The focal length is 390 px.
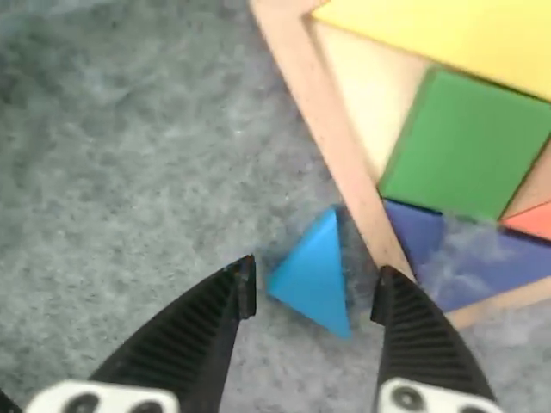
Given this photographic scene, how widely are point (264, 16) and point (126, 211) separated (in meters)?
0.070

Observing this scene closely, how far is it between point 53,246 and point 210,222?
51 mm

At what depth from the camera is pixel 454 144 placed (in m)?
0.102

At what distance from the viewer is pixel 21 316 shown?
13.7 cm

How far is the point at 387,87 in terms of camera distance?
10.0 centimetres

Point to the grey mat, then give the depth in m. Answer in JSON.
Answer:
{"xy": [130, 155], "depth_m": 0.112}

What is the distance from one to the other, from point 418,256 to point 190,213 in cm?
7.1

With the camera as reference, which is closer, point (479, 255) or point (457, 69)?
point (457, 69)

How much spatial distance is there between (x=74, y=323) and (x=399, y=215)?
0.382 feet

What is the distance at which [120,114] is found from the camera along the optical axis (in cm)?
10.7

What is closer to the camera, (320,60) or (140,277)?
(320,60)

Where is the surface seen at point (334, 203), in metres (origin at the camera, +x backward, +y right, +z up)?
(-0.119, 0.019, 0.000)

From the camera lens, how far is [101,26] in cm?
9.8

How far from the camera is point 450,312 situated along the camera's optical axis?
129mm

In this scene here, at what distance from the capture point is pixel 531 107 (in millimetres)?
98

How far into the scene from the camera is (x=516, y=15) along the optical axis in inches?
3.41

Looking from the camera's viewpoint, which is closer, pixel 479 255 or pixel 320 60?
pixel 320 60

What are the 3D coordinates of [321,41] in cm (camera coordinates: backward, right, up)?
(-9.4, 1.2, 3.9)
